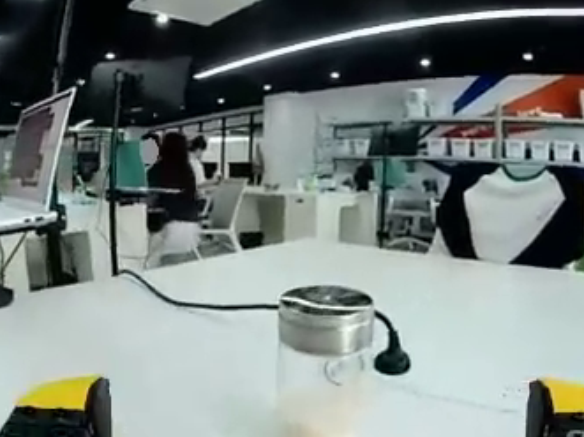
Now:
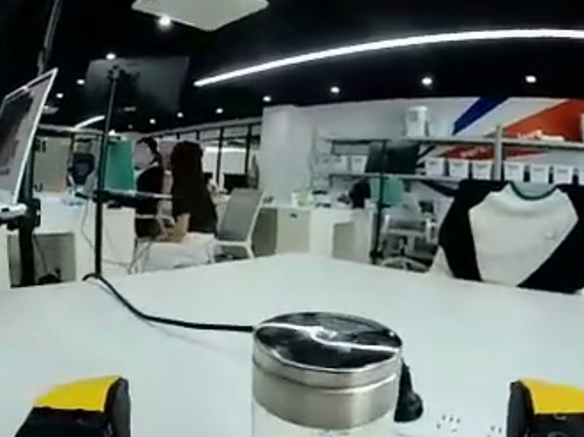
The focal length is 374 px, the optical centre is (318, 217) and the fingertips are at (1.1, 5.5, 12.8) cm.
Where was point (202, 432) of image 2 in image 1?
[233, 390]
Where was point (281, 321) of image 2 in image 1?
[294, 293]
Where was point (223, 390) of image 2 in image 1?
[250, 357]
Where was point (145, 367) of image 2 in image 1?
[180, 345]
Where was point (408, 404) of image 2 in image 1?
[398, 360]
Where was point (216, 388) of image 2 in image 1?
[243, 357]
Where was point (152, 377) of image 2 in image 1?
[187, 353]
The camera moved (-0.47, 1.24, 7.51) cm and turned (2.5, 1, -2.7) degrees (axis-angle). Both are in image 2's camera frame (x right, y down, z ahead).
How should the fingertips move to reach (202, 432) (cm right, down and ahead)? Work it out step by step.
Match in image 1: (233, 390)
Lens distortion: too large to triangulate
Estimated depth ≈ 22.3 cm
Right of the camera ≈ -8.2 cm
Down from the camera ≈ 15.2 cm
Offset = (right, down, depth) - fingertips = (-8.2, 15.2, 22.3) - (1.1, 5.5, 12.8) = (-9.3, 9.7, 9.5) cm
Is that point where the fingertips would close? no
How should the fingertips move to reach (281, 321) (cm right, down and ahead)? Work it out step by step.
Match in image 1: (294, 293)
Lens distortion: too large to triangulate
Estimated depth ≈ 13.6 cm
Right of the camera = (x - centre x) * depth / focal length = (281 - 318) * 13.6 / 374 = -1.3 cm
Down from the camera = (y - centre y) * depth / focal length = (321 - 217) * 13.6 / 374 = 3.8 cm
Offset = (right, down, depth) - fingertips = (-1.3, 3.8, 13.6) - (1.1, 5.5, 12.8) = (-2.4, -1.7, 0.8) cm
Is that point where the fingertips would close? maybe
